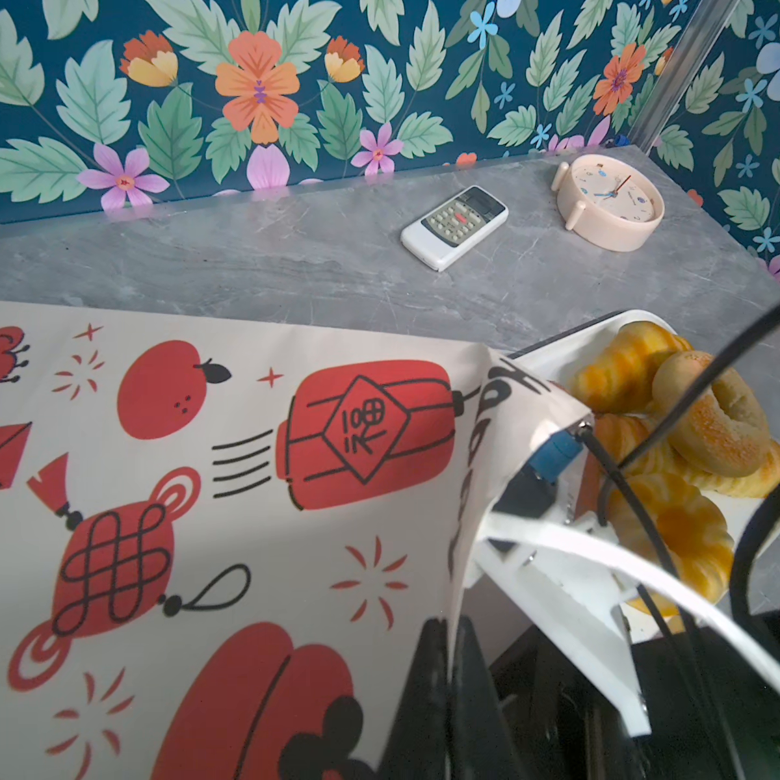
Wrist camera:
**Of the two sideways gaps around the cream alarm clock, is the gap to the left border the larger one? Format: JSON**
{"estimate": "yes"}

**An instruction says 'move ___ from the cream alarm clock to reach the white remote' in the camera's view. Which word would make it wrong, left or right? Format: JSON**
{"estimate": "right"}

